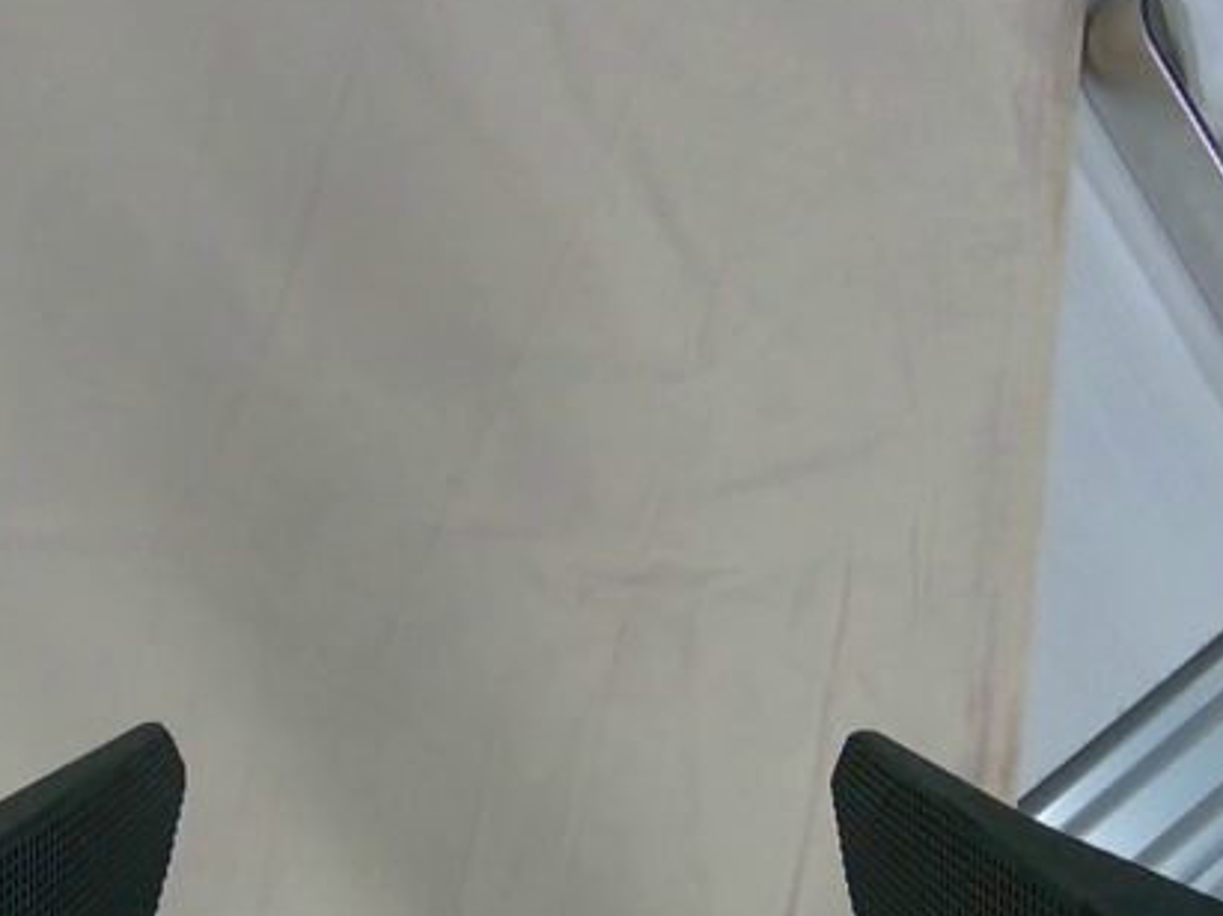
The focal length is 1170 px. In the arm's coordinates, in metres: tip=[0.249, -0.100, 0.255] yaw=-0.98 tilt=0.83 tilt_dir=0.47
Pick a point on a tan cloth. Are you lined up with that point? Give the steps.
Tan cloth: pixel (438, 346)
Where the gripper would land, going straight down: (414, 637)
Offset right in the picture: about 0.008 m
Offset up in the picture: about 0.096 m
Picture right, in the arm's axes = (cos(yaw), sin(yaw)) = (cos(-0.98), sin(-0.98)) = (0.557, -0.830)
Picture up, in the arm's axes = (-sin(yaw), cos(yaw)) = (0.830, 0.557)
Move = offset right * picture right + offset up * picture up = 0.008 * (0.557, -0.830) + 0.096 * (0.830, 0.557) = (0.084, 0.047) m
Target = tip + move = (0.249, -0.100) + (0.084, 0.047) = (0.333, -0.053) m
Distance to move = sqrt(0.084^2 + 0.047^2) = 0.096 m
Lined up (within 0.02 m)? 0.096 >= 0.02, so no
